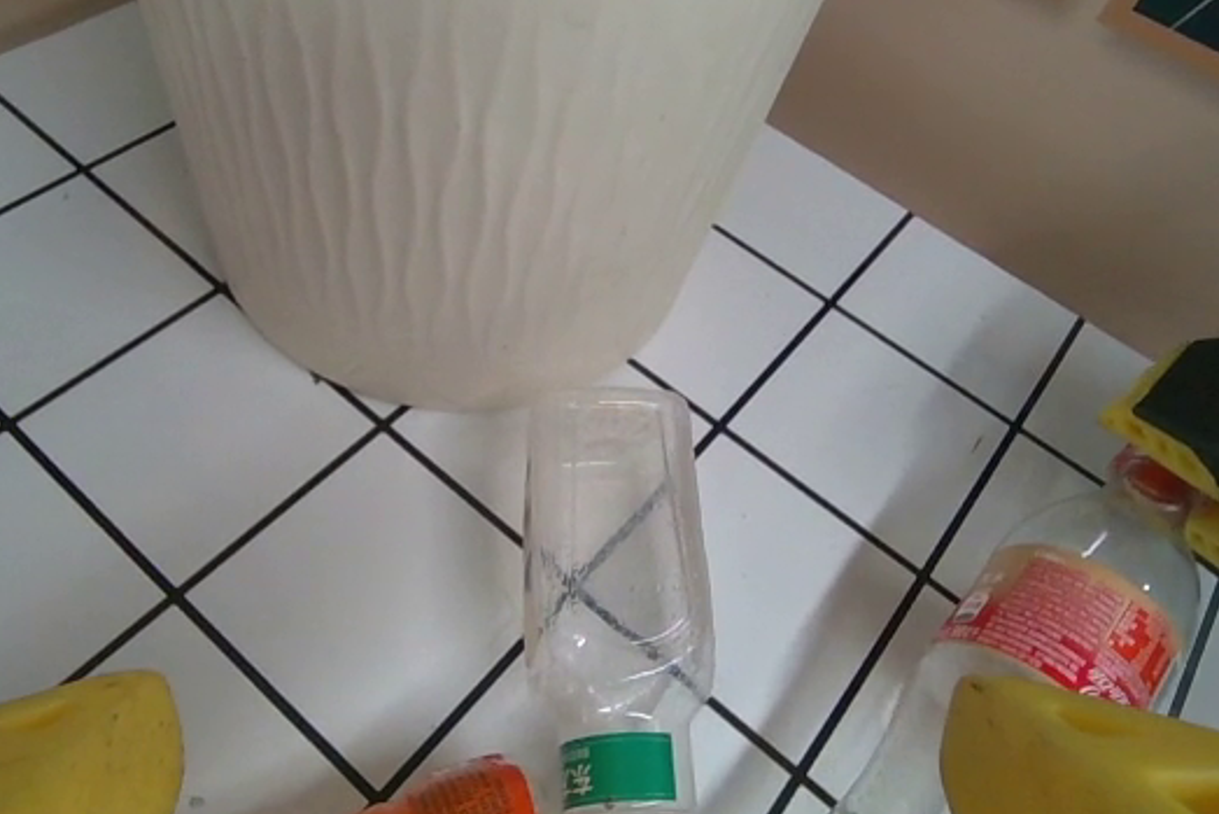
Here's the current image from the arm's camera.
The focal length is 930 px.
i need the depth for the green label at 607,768 0.266 m from the camera.
